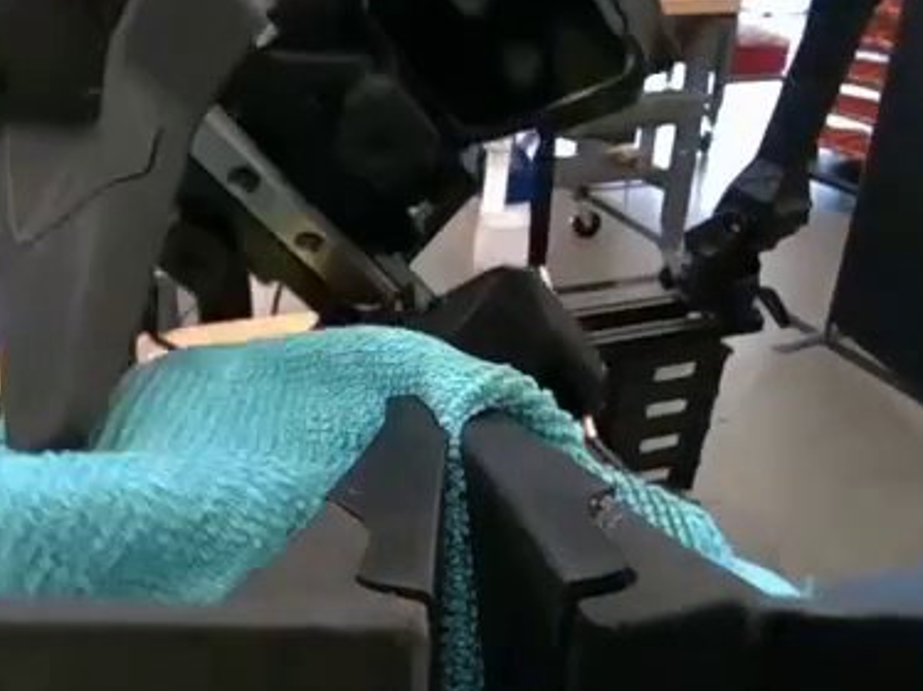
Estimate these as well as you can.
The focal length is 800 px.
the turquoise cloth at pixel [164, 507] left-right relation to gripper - Left
